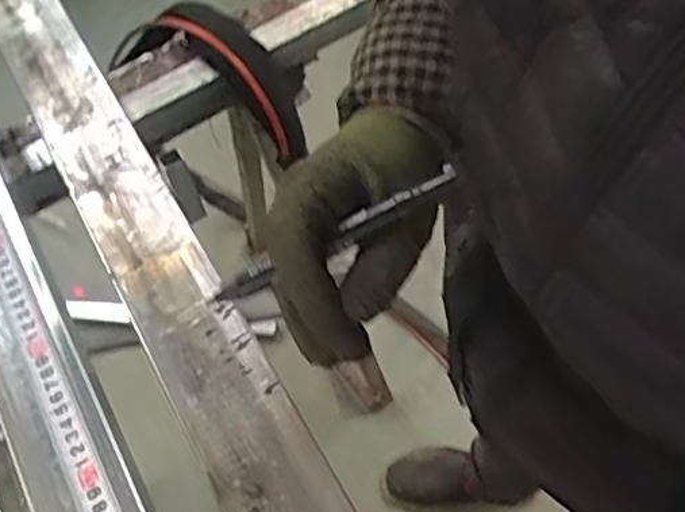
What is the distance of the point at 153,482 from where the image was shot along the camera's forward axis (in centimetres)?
120.4

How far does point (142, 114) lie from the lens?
2.643 ft

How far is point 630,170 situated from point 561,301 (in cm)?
8.0

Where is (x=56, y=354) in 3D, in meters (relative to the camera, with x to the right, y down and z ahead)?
(-0.190, 0.065, 0.502)

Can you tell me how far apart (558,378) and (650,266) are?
22.2 centimetres

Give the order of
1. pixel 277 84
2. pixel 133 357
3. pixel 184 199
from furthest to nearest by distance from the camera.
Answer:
pixel 133 357, pixel 277 84, pixel 184 199

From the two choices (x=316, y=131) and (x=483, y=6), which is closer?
(x=483, y=6)

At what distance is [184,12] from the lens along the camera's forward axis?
0.877 m

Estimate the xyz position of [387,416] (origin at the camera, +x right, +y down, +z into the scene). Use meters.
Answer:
(0.076, 0.273, 1.287)

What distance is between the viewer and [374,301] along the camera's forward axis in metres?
0.376

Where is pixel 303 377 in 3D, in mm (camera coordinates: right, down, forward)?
(-74, 231, 1438)

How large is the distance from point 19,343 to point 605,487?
0.393 m

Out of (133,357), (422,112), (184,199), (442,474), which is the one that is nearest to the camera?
(422,112)

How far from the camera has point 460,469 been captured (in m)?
1.274

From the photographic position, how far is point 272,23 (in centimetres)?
86.2

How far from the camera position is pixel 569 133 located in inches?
11.07

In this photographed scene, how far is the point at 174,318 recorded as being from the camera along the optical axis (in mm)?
583

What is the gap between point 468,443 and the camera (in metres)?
1.281

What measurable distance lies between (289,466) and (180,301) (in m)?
0.159

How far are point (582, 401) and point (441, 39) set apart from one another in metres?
0.233

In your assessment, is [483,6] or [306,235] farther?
[306,235]

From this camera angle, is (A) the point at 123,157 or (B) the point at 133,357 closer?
(A) the point at 123,157

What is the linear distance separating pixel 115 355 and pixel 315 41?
22.31 inches
